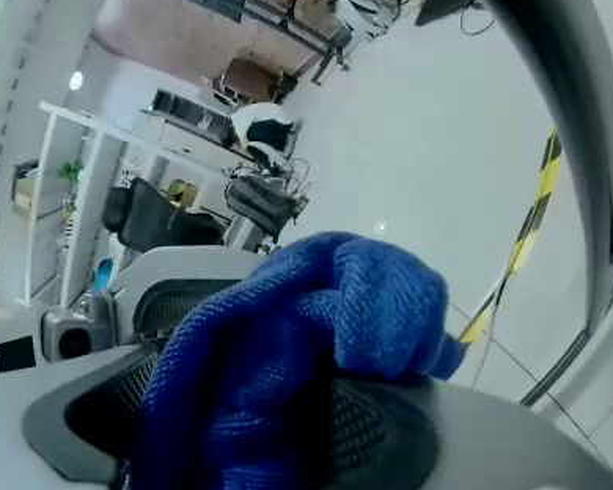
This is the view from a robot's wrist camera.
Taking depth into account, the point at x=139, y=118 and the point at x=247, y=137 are 1.87 metres apart.
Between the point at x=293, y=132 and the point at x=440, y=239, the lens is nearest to the point at x=440, y=239.
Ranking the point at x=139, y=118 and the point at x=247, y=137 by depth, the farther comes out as the point at x=139, y=118.
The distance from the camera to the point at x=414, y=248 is 0.70 metres.
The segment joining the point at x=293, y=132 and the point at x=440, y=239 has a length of 1.99 metres.
